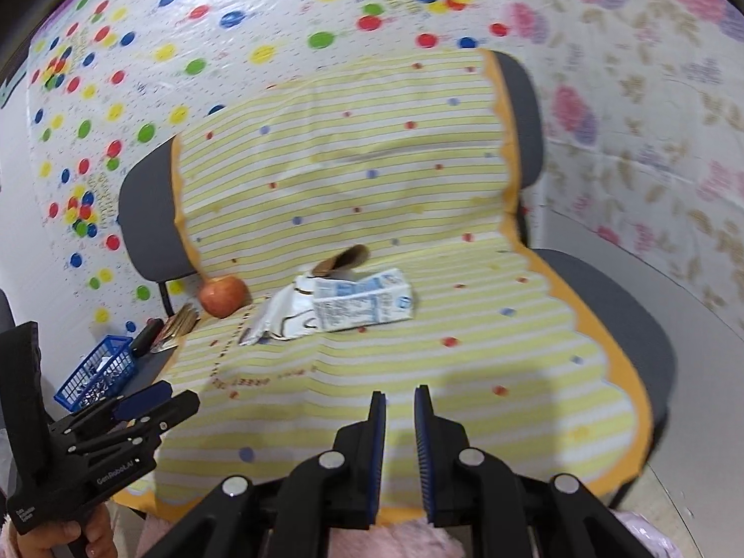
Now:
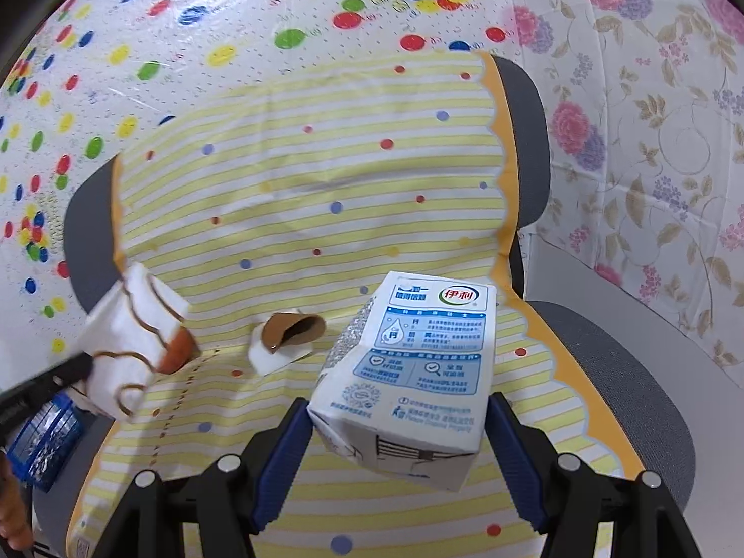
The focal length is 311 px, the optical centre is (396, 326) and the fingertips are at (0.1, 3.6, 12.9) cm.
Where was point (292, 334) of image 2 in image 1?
[341, 264]
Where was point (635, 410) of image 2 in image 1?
[616, 316]
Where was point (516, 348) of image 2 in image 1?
[518, 277]
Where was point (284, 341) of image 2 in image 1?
[334, 268]
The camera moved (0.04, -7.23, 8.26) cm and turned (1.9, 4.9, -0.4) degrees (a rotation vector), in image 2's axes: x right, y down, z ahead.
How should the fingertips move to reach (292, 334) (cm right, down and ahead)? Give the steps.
Match in image 1: (341, 264)
Lens distortion: small
With the camera's turn undone = (341, 264) rotated by (-1.9, -4.9, 0.4) degrees = (314, 273)
Shift in y = 273 − 334 = -61 px
Pixels from centre = 273 − 326 = -53 px
Depth = (focal length × move down − pixels from centre × move ahead) ÷ shift = (311 × (-7.23) − (-53) × 8.26) ÷ (-61) = (-2248.53 − (-437.78)) ÷ (-61) = -1810.75 ÷ (-61) = 29.7 cm
Right of the camera ≈ -10.4 cm
Down from the camera ≈ 0.9 cm
Offset = (right, down, depth) − fingertips = (-10.4, 0.9, 29.7) − (0.1, 3.6, 12.9) = (-10.5, -2.7, 16.8) cm
Between the fingers? no
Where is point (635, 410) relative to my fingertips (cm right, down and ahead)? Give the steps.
Match in image 1: (616, 316)
Lens distortion: too large to triangulate
Depth ≈ 20.5 cm
Right of the camera ≈ 21.0 cm
Down from the camera ≈ 7.4 cm
Offset = (right, down, depth) − fingertips = (21.0, 7.4, 20.5) − (0.1, 3.6, 12.9) = (20.9, 3.8, 7.6) cm
Between the fingers? no
